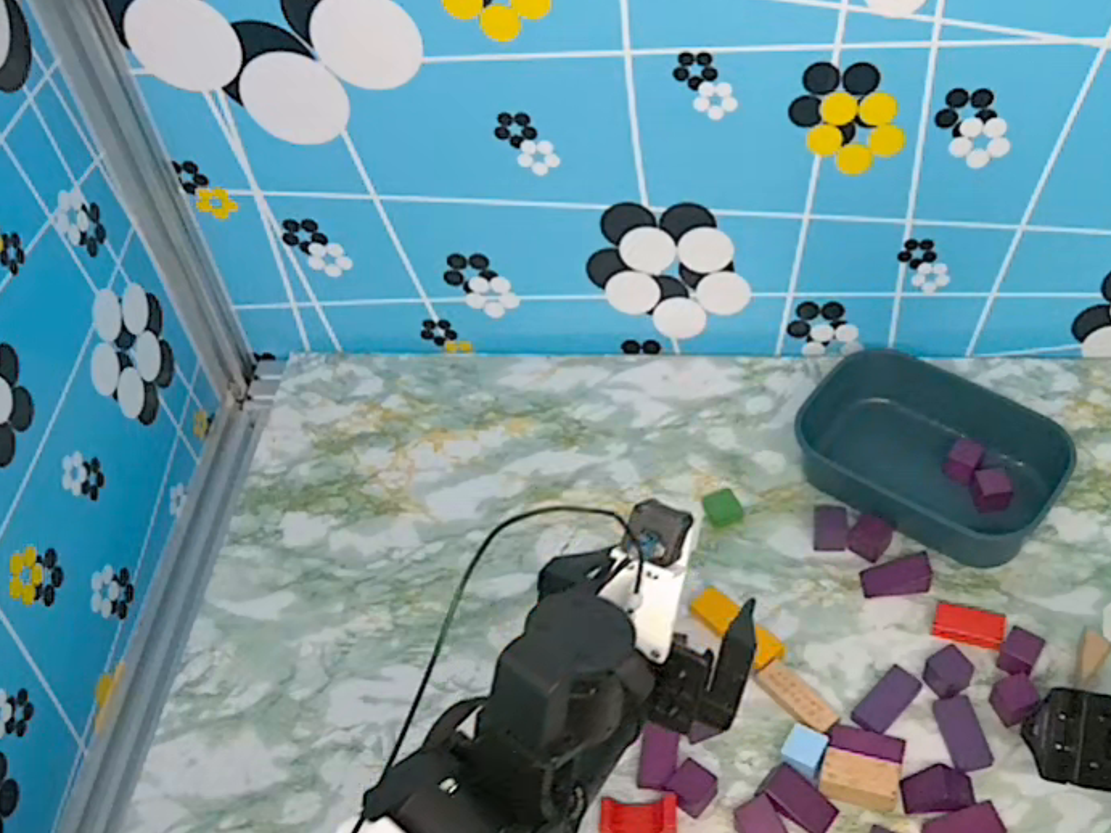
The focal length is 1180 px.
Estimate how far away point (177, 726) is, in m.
0.979
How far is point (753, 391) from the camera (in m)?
1.213
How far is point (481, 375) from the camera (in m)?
1.236
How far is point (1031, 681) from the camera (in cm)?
99.0
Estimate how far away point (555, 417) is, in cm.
119.3
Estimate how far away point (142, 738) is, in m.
0.992
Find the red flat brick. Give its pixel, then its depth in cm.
(981, 627), 101.4 cm
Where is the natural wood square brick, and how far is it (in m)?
(848, 779), 0.918 m
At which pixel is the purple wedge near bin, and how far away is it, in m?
(910, 573), 1.071 m
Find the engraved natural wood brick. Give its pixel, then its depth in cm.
(798, 697), 97.6 cm
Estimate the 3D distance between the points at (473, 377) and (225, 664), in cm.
38.2
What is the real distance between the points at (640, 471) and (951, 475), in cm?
29.7
